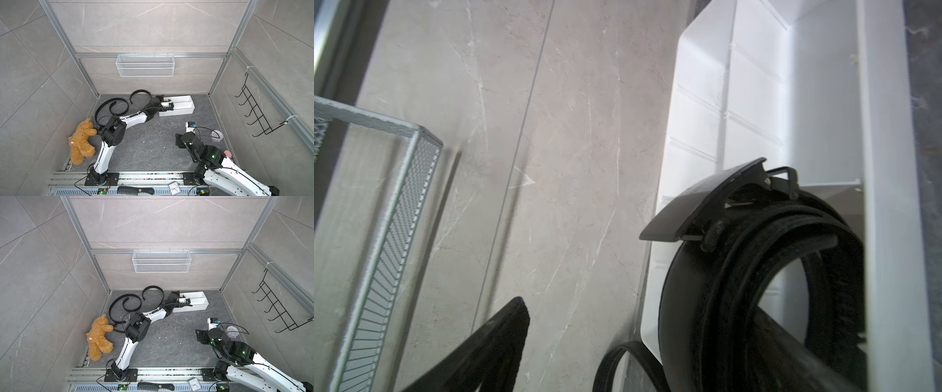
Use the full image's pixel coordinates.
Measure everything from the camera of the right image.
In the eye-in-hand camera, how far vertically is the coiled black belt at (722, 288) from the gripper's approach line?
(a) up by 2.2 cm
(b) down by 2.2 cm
(a) up by 2.2 cm
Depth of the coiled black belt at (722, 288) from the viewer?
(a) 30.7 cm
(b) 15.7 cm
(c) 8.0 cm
(c) 8.0 cm
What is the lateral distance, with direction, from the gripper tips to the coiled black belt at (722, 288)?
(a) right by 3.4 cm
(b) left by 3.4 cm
(a) right by 3.4 cm
